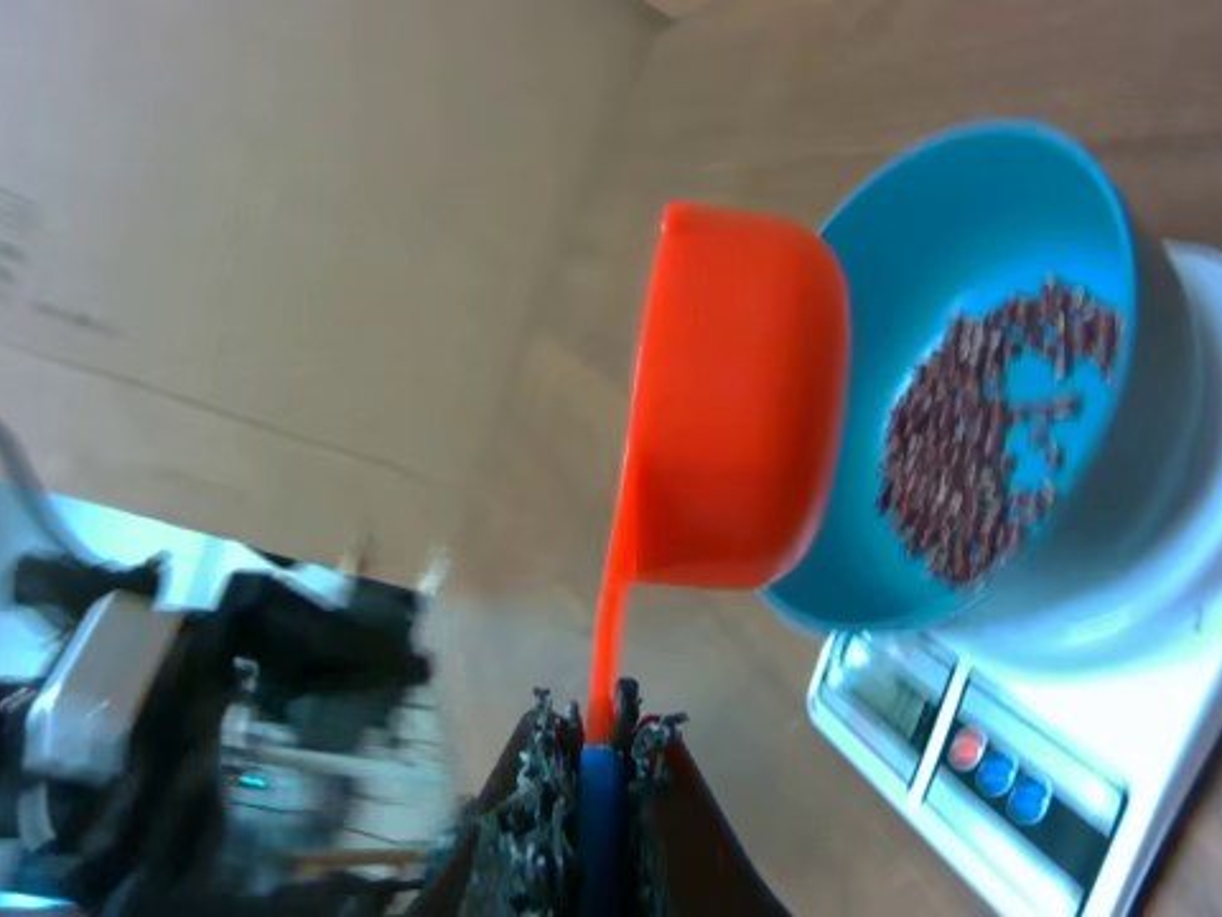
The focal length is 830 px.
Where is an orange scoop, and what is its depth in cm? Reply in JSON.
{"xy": [721, 441], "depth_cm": 11.0}
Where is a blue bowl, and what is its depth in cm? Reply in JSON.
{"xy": [989, 215], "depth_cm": 29.0}
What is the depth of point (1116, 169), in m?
0.33
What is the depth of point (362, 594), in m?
1.09
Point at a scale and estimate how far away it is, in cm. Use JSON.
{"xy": [1027, 722], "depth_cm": 27.1}
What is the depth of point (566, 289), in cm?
95.6
